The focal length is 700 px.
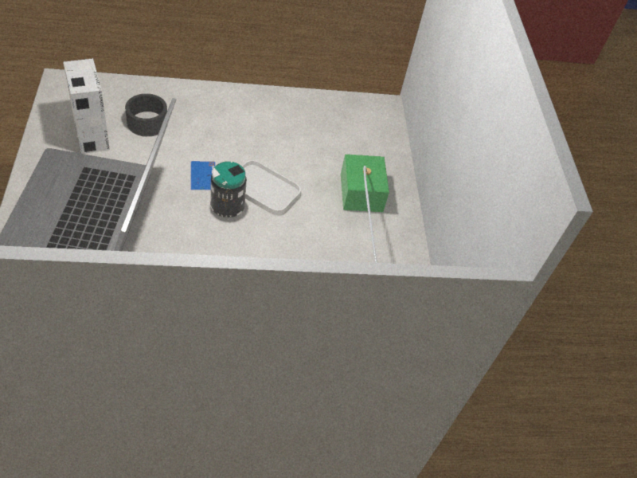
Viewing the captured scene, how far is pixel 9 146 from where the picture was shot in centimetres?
248.6

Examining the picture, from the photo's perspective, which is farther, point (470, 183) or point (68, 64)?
point (68, 64)

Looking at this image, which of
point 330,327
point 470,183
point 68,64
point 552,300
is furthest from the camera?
point 552,300

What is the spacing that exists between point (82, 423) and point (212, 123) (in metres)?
0.73

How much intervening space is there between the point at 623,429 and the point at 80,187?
1.69 m

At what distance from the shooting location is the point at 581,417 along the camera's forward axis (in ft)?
6.92

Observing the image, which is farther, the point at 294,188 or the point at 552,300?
the point at 552,300

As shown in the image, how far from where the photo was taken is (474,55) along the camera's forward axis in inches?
49.44

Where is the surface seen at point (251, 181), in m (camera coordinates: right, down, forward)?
(-0.147, -0.127, 1.537)

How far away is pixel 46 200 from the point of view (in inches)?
55.89

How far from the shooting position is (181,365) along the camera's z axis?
111.5 cm

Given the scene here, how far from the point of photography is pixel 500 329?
106.9 centimetres

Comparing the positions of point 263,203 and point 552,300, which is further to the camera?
point 552,300

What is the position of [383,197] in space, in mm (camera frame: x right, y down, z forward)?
(138, -87, 1496)

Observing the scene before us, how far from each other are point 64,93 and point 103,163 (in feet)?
0.85

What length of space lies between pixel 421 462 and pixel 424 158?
0.65 m

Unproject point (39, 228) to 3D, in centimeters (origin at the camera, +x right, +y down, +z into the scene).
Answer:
(-54.7, -2.1, 137.4)

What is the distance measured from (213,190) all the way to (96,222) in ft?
0.79

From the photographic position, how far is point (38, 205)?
1408 mm

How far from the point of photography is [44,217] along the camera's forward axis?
1.39 meters

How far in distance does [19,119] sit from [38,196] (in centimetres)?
131.8

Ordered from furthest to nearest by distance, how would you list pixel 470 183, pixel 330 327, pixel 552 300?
1. pixel 552 300
2. pixel 470 183
3. pixel 330 327

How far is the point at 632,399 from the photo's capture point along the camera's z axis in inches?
85.46
